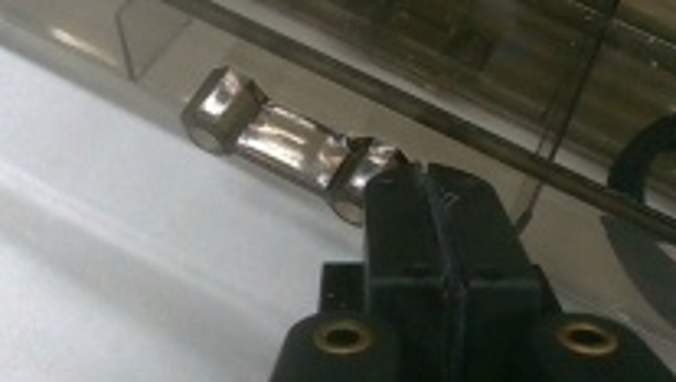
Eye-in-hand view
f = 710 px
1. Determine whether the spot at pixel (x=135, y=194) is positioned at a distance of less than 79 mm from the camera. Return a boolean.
false
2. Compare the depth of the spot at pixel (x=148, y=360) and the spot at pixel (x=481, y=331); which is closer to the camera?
spot at pixel (x=481, y=331)
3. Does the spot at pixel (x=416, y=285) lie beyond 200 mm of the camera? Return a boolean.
false
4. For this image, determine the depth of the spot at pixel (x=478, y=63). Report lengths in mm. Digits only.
179
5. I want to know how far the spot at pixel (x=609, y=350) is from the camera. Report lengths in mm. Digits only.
70
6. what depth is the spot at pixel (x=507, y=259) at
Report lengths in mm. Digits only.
81
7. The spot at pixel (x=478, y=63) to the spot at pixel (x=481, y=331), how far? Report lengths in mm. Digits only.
114
